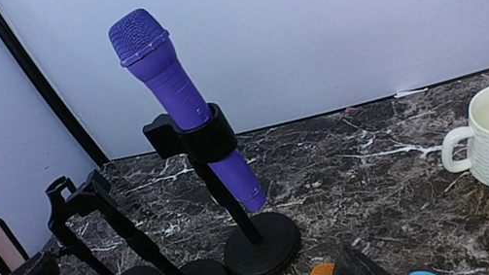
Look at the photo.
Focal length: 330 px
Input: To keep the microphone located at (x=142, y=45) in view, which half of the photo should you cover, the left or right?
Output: right
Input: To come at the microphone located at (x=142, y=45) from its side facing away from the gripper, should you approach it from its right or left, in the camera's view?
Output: left
